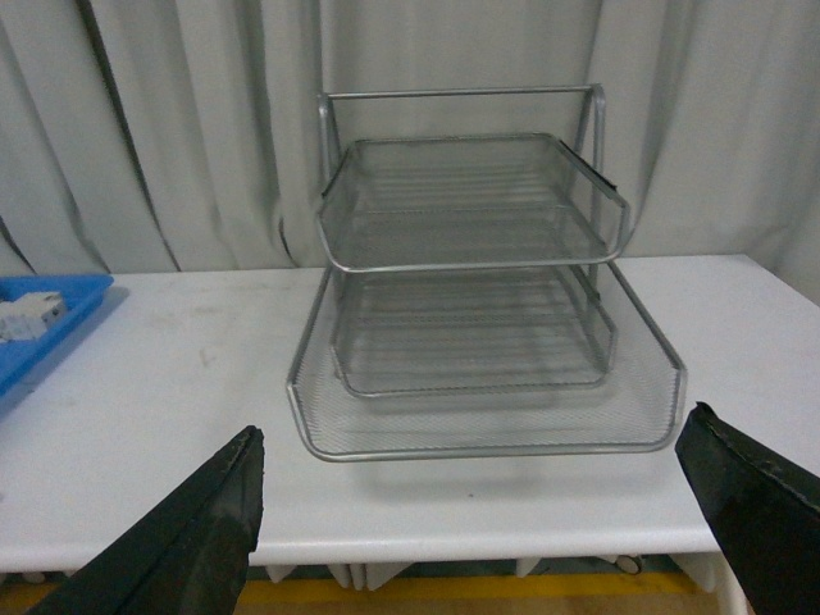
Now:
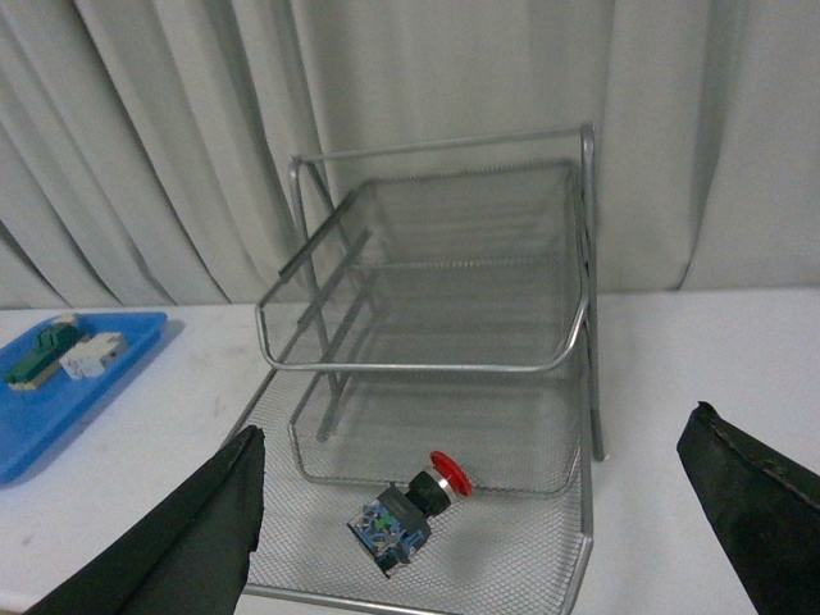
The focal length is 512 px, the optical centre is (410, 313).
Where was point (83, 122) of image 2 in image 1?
out of view
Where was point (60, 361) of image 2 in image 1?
out of view
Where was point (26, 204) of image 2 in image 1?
out of view
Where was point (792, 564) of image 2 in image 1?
on the gripper
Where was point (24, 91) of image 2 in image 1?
out of view
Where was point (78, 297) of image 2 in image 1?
out of view
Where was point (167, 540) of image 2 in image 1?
on the gripper
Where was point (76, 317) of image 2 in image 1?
out of view
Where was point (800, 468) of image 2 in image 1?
on the gripper
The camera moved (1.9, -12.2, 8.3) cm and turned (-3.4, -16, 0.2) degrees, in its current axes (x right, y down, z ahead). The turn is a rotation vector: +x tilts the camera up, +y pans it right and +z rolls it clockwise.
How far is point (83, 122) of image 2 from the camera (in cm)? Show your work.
Match in image 1: out of view, so can't triangulate
Estimated depth ≈ 64.8 cm
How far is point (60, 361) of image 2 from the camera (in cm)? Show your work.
Match in image 1: out of view, so can't triangulate
Estimated depth ≈ 73.4 cm
